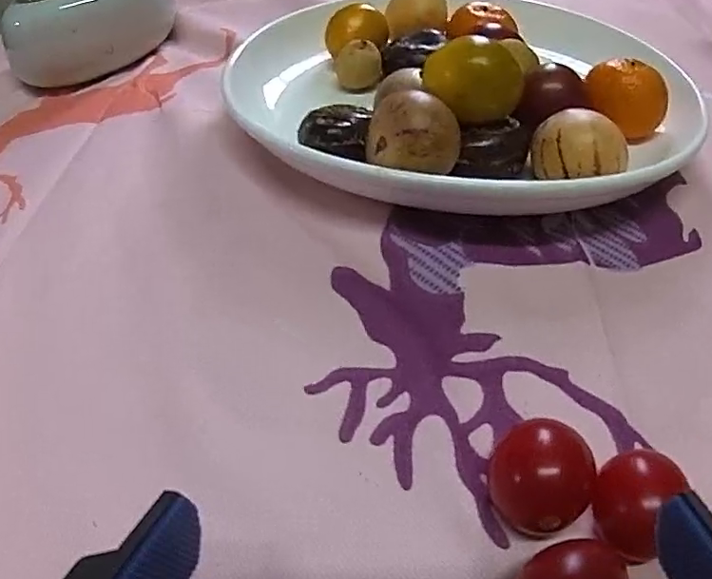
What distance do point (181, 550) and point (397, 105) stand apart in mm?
170

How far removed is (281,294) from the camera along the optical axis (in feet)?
0.69

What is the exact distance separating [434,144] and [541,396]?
3.83 inches

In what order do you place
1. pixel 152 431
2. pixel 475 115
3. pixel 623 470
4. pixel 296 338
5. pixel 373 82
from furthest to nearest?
pixel 373 82 → pixel 475 115 → pixel 296 338 → pixel 152 431 → pixel 623 470

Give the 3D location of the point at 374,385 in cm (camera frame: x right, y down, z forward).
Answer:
(0.6, 3.0, 18.2)

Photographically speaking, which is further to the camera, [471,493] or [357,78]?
[357,78]

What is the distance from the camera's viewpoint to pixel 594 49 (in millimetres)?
336

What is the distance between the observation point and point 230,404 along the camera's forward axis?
0.591 ft

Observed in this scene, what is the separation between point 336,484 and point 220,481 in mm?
35

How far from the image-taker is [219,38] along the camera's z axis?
0.39 m

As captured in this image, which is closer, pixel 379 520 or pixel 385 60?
pixel 379 520

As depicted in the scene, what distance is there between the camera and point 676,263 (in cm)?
21.6

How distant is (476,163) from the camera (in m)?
0.23

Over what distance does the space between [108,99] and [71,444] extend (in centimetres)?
25.1

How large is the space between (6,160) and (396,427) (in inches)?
11.22

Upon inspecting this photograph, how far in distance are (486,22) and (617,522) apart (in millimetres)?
295

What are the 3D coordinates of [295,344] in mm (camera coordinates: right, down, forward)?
(-21, 18, 196)

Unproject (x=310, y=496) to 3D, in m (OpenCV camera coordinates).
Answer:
(-0.014, 0.058, 0.158)

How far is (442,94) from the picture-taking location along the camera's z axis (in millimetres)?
229

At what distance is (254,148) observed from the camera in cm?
27.9

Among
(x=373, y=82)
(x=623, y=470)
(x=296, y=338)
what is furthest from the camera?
(x=373, y=82)

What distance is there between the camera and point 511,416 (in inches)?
6.75

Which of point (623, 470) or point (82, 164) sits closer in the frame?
point (623, 470)
